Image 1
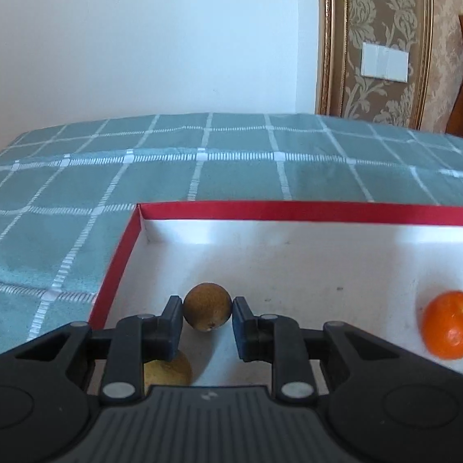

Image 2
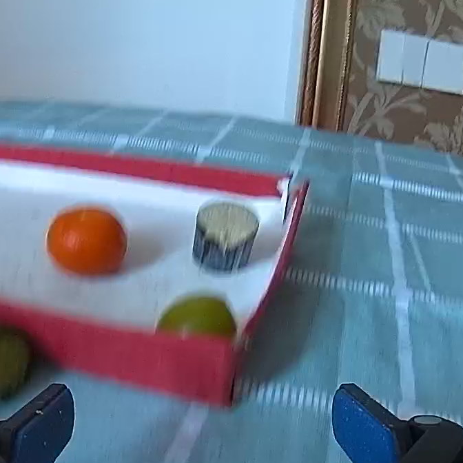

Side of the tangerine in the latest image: left.
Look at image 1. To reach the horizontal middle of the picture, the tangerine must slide left.
